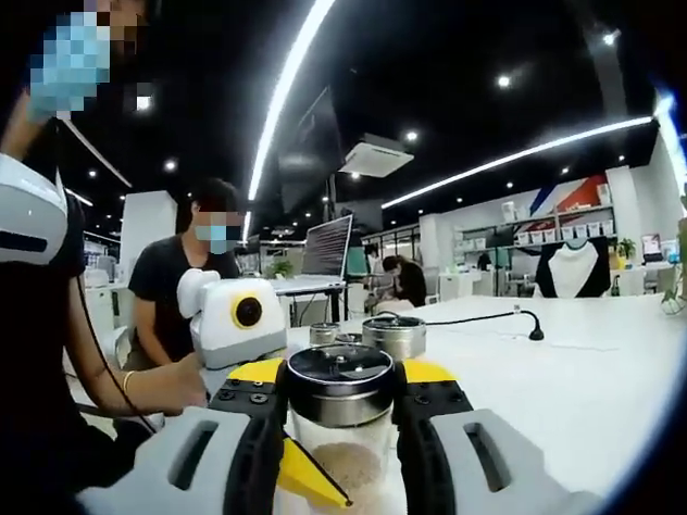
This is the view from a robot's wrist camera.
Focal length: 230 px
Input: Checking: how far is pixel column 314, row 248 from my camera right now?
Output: 3.3 feet
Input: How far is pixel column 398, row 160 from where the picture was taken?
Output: 10.4 feet
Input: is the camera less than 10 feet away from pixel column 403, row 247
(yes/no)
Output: no
